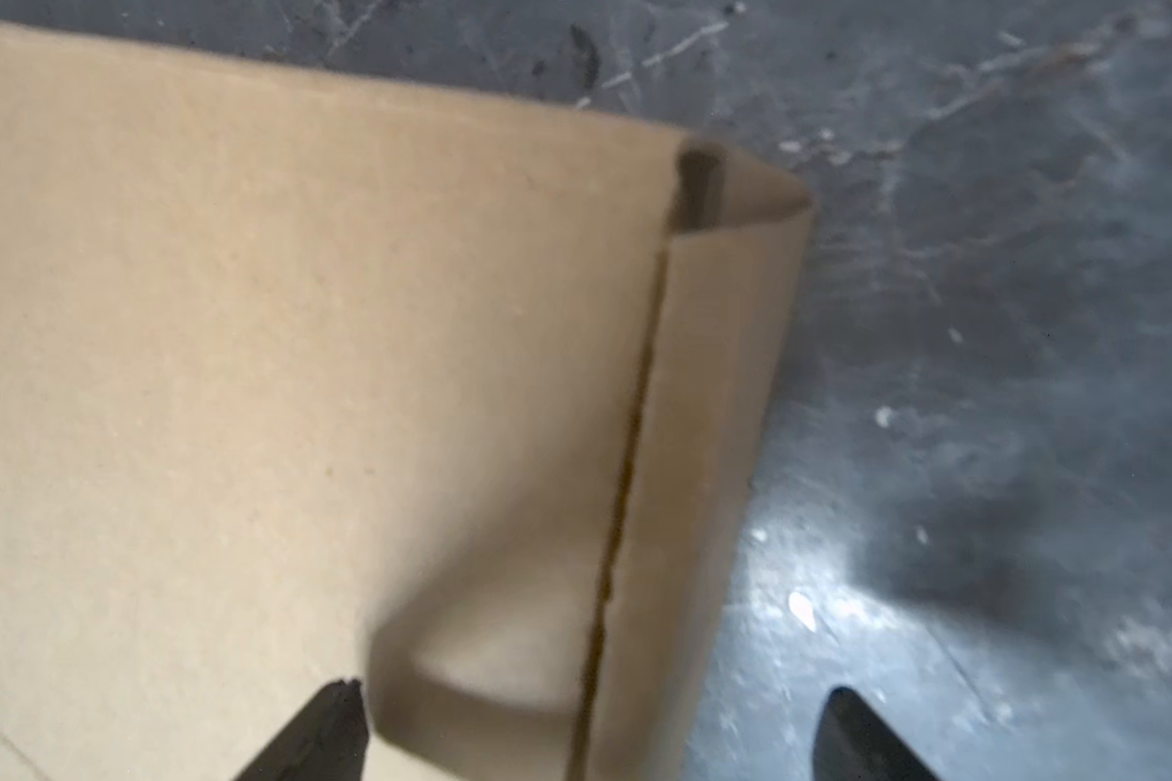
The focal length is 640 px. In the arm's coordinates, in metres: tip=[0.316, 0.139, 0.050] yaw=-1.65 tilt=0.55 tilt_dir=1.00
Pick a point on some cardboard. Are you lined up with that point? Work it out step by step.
Cardboard: pixel (276, 377)
Spot straight below the gripper: (580, 715)
Offset right in the image ≈ -0.046 m
Offset up in the image ≈ 0.045 m
Image right, in the arm's axes = (cos(yaw), sin(yaw)) = (cos(-1.65), sin(-1.65)) = (-0.079, -0.997)
Image up, in the arm's axes = (-sin(yaw), cos(yaw)) = (0.997, -0.079)
Move = offset right * image right + offset up * image up = -0.046 * (-0.079, -0.997) + 0.045 * (0.997, -0.079) = (0.048, 0.042) m
Target = tip + move = (0.316, 0.139) + (0.048, 0.042) = (0.364, 0.181) m
Distance to move = sqrt(0.048^2 + 0.042^2) = 0.064 m
Lined up (within 0.02 m)? 0.064 >= 0.02, so no
